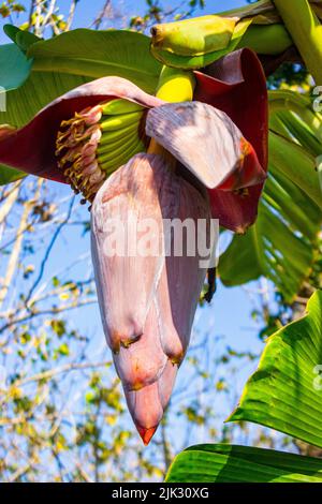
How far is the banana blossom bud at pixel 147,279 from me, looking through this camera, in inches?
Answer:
Maybe 37.2in.
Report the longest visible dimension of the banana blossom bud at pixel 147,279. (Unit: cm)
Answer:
It's about 26.0cm long.
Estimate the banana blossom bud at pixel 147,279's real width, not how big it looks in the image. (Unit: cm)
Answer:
About 9.7cm, judging by the image.
